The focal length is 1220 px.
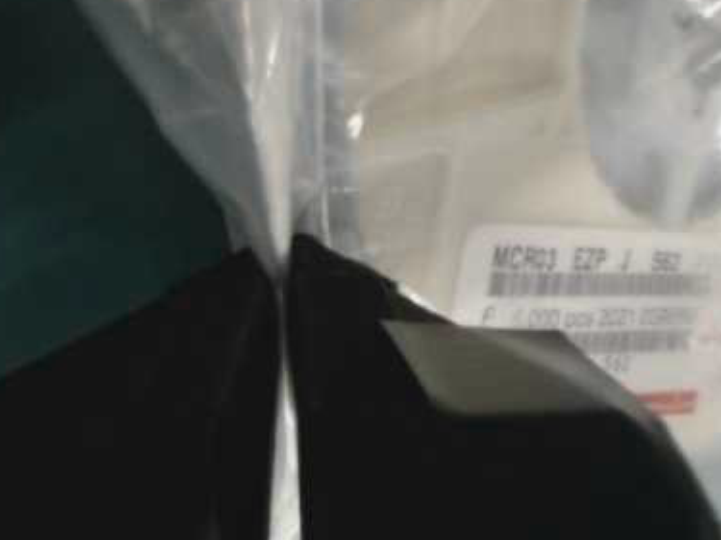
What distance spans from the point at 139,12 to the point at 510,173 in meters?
0.063

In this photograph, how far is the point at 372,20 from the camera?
173 millimetres

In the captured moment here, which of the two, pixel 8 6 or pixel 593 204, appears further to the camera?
pixel 593 204

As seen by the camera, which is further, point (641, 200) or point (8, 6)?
point (641, 200)

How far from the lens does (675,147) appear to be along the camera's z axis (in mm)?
202

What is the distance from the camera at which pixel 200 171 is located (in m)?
0.166

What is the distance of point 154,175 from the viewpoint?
152 mm

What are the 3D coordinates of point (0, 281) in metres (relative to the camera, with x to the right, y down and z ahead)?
(-0.041, 0.001, 0.139)

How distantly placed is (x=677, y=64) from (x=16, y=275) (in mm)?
113

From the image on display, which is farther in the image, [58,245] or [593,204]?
[593,204]

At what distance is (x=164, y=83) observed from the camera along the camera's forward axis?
0.533ft

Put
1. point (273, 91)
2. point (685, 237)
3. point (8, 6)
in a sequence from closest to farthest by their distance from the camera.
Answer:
point (8, 6), point (273, 91), point (685, 237)

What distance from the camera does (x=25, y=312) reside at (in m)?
0.142

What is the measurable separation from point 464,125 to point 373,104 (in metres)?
0.016

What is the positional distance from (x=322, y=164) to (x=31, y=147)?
1.91 inches

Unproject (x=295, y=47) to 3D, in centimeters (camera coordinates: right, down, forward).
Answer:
(-0.9, -3.1, 16.7)

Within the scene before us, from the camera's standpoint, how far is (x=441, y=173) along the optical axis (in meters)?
0.184

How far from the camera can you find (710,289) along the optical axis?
0.715 ft

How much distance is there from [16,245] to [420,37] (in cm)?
6.9

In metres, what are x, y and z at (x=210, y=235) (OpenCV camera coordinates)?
(-0.020, -0.005, 0.167)

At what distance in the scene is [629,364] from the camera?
211 mm

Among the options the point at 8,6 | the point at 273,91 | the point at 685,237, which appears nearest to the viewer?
the point at 8,6
